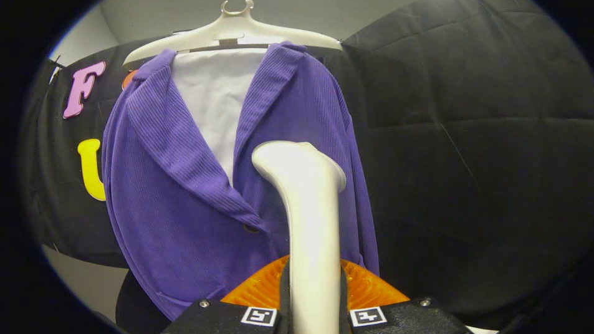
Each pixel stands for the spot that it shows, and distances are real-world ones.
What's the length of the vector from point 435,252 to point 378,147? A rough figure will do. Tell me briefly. Close to 499 millimetres.
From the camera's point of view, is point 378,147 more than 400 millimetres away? yes
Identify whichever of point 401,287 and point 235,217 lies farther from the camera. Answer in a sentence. I'd go with point 401,287.
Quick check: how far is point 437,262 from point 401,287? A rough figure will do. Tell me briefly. Roughly 236 millimetres.
